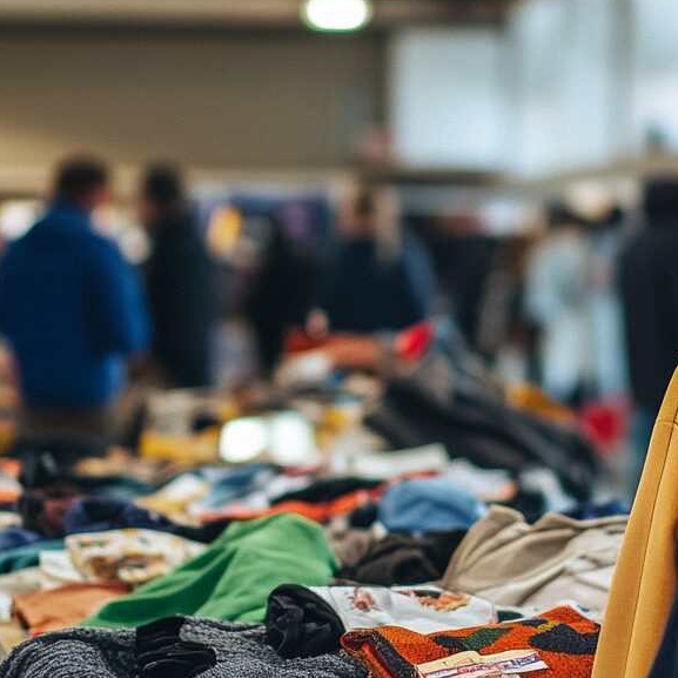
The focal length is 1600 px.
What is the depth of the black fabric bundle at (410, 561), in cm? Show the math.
Opposite edges: (339, 578), (465, 531)
Real size ≈ 22.1 cm
Size in the image = √((465 − 339)² + (578 − 531)²) = 134 px
Depth = focal length × real size / size in the image = 1600 × 22.1 / 134 = 263.9 cm
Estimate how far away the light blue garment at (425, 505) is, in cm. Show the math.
Opposite edges: (377, 510), (485, 505)
Real size ≈ 19.9 cm
Size in the image = √((485 − 377)² + (510 − 505)²) = 108 px
Depth = focal length × real size / size in the image = 1600 × 19.9 / 108 = 294.8 cm
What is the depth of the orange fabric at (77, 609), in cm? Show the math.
Opposite edges: (12, 615), (128, 592)
Real size ≈ 18.3 cm
Size in the image = √((128 − 12)² + (615 − 592)²) = 118 px
Depth = focal length × real size / size in the image = 1600 × 18.3 / 118 = 248.1 cm
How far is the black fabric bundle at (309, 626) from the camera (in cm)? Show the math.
Opposite edges: (263, 622), (343, 622)
Real size ≈ 10.7 cm
Size in the image = 343 − 263 = 80 px
Depth = focal length × real size / size in the image = 1600 × 10.7 / 80 = 214.0 cm
